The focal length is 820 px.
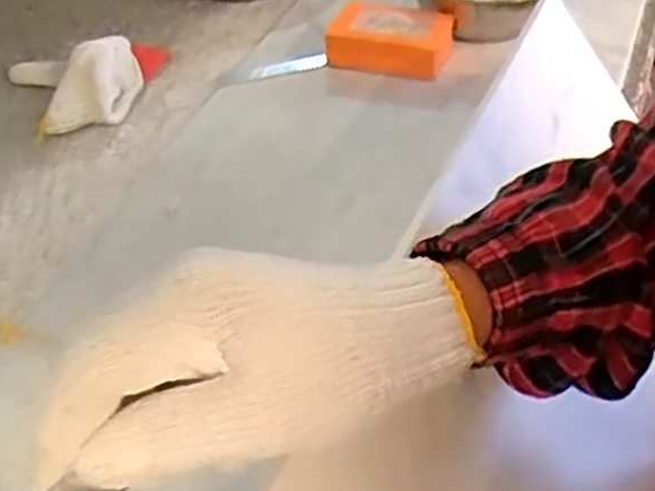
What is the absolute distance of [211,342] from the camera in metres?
0.251

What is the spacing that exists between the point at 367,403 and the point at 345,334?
0.96 inches

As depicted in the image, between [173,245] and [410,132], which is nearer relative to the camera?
[173,245]

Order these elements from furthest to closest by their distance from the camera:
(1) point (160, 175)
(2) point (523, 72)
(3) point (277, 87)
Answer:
(3) point (277, 87) → (1) point (160, 175) → (2) point (523, 72)

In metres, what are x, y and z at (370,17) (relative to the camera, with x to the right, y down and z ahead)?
(0.036, -0.185, 0.679)

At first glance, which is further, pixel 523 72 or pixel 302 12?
pixel 302 12

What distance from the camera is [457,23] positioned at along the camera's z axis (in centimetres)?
68.6

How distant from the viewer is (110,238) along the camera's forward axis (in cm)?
53.8

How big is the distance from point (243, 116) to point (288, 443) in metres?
0.407

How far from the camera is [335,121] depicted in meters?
0.623

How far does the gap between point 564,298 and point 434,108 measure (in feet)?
1.215

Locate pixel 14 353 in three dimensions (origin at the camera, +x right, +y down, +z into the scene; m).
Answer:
(-0.183, 0.064, 0.477)

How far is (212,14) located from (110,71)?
0.551ft

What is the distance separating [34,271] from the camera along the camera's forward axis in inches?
21.14

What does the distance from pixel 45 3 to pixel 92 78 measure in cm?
24.3

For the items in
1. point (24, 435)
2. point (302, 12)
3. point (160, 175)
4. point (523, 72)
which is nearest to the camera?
point (24, 435)

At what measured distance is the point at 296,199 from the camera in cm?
55.7

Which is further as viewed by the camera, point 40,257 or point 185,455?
point 40,257

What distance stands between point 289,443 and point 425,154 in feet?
1.249

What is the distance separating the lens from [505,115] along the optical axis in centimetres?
48.2

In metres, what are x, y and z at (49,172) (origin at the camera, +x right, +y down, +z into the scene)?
(-0.210, -0.055, 0.625)

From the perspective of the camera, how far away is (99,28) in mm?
815

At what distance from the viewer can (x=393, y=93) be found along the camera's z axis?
0.652m
